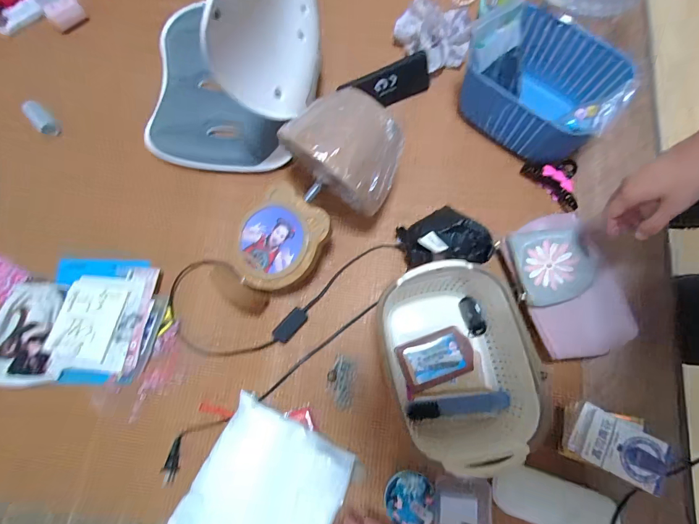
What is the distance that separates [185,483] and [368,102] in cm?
57.6

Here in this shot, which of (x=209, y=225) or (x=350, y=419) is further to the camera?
(x=209, y=225)

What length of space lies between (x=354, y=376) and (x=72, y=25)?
0.86 meters

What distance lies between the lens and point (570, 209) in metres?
0.58

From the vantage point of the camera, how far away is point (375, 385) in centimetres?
53.5

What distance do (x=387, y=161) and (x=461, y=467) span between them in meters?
0.39

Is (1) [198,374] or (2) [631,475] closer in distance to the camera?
(2) [631,475]

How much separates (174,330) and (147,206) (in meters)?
0.23

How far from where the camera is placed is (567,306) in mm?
520

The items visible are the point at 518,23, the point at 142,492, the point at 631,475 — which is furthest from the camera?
the point at 518,23

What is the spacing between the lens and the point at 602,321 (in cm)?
51.0

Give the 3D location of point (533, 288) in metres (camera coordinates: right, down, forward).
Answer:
(0.270, 0.039, 0.529)

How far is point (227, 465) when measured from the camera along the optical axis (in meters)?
0.48

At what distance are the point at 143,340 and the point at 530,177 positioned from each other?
2.219ft

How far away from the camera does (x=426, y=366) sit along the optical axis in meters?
0.54

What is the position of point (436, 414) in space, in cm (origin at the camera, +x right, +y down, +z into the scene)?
(11.8, 20.9, 49.5)

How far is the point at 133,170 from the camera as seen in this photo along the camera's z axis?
651 millimetres

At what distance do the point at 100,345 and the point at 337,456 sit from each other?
389 millimetres

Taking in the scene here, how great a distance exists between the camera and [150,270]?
58.4 centimetres

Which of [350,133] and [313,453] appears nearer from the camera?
[350,133]

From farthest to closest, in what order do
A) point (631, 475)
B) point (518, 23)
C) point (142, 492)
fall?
point (518, 23) > point (142, 492) > point (631, 475)

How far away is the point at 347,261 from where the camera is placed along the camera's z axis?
593mm

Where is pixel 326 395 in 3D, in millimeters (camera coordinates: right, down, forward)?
(-35, 198, 534)
